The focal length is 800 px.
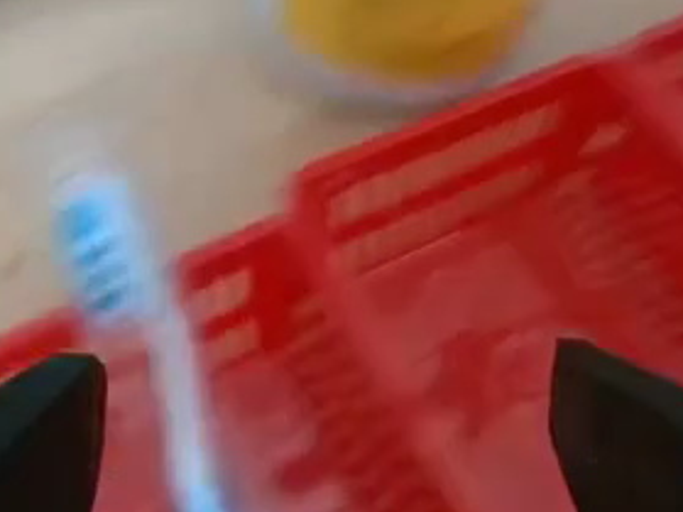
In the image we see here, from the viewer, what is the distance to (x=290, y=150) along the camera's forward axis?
288 mm

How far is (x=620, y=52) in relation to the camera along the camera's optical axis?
24.3 centimetres

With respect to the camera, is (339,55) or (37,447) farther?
(339,55)

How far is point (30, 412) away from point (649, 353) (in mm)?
220

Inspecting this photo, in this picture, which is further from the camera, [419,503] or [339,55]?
[339,55]

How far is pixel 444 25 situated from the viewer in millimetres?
259

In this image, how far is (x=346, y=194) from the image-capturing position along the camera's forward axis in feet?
0.749

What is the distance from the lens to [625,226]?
264mm

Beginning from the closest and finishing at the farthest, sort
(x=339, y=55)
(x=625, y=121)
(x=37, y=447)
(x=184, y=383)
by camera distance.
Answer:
(x=37, y=447)
(x=184, y=383)
(x=625, y=121)
(x=339, y=55)

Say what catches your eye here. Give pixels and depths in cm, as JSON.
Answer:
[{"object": "blue-headed toothbrush", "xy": [179, 402], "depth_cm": 18.2}]

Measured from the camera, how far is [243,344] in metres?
0.238

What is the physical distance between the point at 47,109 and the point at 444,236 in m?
0.154

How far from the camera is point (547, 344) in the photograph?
0.259m

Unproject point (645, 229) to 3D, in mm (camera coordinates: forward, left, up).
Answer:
(258, -93, 9)

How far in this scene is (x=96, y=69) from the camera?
0.298 m

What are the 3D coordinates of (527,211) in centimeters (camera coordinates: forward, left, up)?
(27.7, -6.2, 1.5)

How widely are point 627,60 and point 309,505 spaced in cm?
15.9

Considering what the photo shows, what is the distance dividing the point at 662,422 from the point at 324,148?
0.707ft
